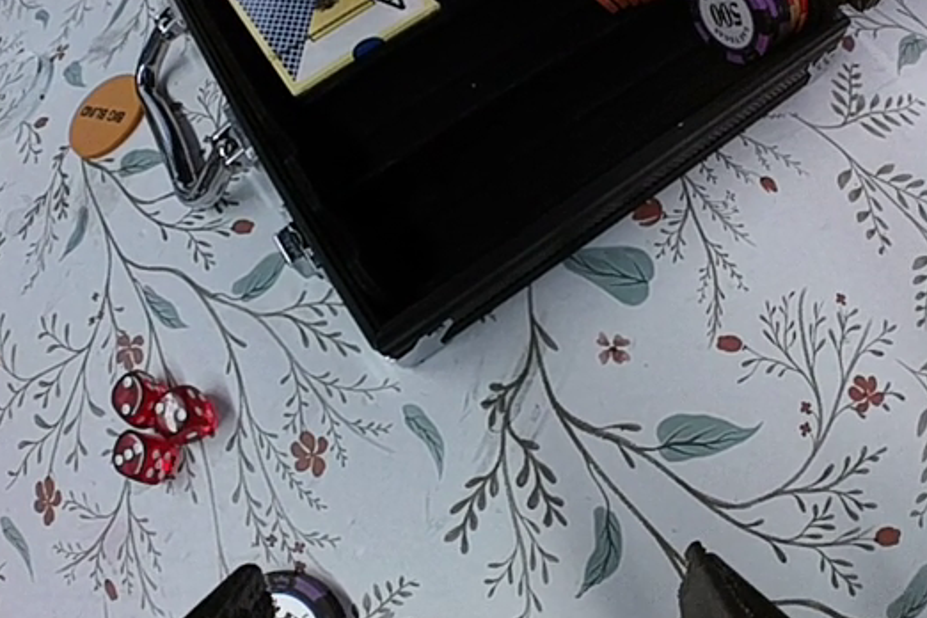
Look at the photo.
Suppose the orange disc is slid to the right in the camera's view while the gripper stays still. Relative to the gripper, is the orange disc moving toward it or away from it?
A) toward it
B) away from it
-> A
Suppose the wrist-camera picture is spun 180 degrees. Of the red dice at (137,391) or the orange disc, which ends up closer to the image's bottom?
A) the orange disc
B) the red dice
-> A
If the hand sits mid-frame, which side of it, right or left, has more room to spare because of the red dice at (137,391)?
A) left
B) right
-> B
